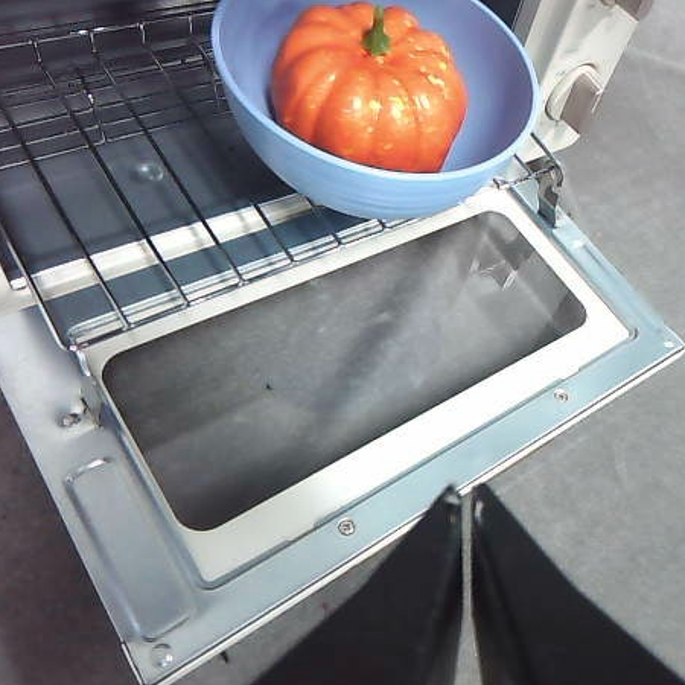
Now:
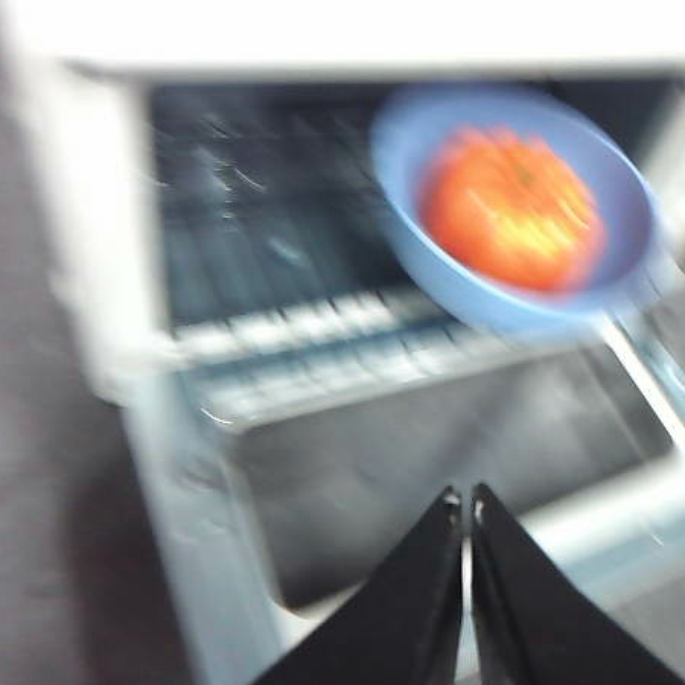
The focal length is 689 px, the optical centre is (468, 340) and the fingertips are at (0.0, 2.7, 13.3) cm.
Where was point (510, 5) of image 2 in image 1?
out of view
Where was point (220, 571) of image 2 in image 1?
[117, 504]
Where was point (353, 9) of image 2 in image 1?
out of view
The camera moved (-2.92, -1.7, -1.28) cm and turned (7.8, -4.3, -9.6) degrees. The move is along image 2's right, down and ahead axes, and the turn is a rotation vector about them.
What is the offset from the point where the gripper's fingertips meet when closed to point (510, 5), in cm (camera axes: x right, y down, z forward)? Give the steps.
In image 1: out of view, so can't triangulate
Depth by eye ≈ 25.4 cm
Right of the camera = (x − centre x) × depth ÷ focal length = (510 − 468) × 25.4 ÷ 689 = 1.5 cm
Down from the camera = (y − centre y) × depth ÷ focal length = (5 − 340) × 25.4 ÷ 689 = -12.3 cm
From the fingertips = (right, down, depth) − fingertips = (1.5, -12.3, 25.4) − (0.0, 2.7, 13.3) = (1.5, -15.0, 12.1) cm
Would the fingertips close on that exact spot? no
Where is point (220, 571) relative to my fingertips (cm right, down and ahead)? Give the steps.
In image 1: (117, 504)
Lens distortion: small
Corrected for the turn = (117, 504) rotated by (-7.8, 4.3, 9.6) degrees = (139, 541)
Parallax in x = 139 − 220 = -81 px
Pixels from centre = 139 − 468 = -329 px
Depth = (focal length × move right − pixels from centre × move ahead) ÷ parallax = (689 × (-2.92) − (-329) × (-1.28)) ÷ (-81) = (-2011.88 − 421.12) ÷ (-81) = -2433 ÷ (-81) = 30.0 cm
Right of the camera = (x − centre x) × depth ÷ focal length = (220 − 468) × 30.0 ÷ 689 = -10.8 cm
Down from the camera = (y − centre y) × depth ÷ focal length = (571 − 340) × 30.0 ÷ 689 = 10.1 cm
From the fingertips = (right, down, depth) − fingertips = (-10.8, 10.1, 30.0) − (0.0, 2.7, 13.3) = (-10.8, 7.4, 16.7) cm
Would the fingertips close on that exact spot? no
